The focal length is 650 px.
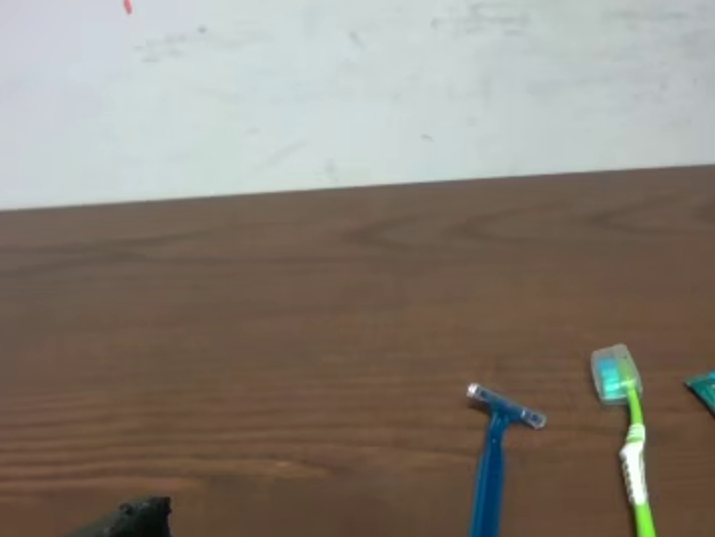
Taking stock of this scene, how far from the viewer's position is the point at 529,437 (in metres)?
0.326

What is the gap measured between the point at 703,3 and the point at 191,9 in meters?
0.420

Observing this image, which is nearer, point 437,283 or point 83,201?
point 437,283

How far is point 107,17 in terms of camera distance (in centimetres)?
56.2

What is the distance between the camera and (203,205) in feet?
2.052

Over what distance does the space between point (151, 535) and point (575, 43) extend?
54.3 cm

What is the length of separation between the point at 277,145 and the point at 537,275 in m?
0.273

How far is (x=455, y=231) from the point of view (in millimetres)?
528

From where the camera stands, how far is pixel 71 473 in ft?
1.155

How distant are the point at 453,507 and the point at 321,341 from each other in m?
0.157

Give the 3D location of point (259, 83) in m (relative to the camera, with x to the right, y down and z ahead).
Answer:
(-0.079, -0.156, 0.579)

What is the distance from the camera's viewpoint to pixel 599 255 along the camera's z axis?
471 millimetres

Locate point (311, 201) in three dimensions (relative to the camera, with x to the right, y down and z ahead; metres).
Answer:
(-0.038, -0.060, 0.606)

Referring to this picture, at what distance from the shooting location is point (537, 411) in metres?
0.341

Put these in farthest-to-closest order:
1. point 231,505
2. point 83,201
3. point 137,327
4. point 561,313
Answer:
point 83,201 → point 137,327 → point 561,313 → point 231,505

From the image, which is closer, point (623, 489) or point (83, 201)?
point (623, 489)

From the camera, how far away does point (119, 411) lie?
0.391m

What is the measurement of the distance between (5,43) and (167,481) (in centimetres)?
41.6

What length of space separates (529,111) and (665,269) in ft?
0.667

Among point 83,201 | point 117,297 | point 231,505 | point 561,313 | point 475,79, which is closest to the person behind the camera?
point 231,505

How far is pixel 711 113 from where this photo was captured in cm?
55.9

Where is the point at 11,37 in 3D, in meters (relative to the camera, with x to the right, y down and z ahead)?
(-0.269, -0.183, 0.576)

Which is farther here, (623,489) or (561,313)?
(561,313)
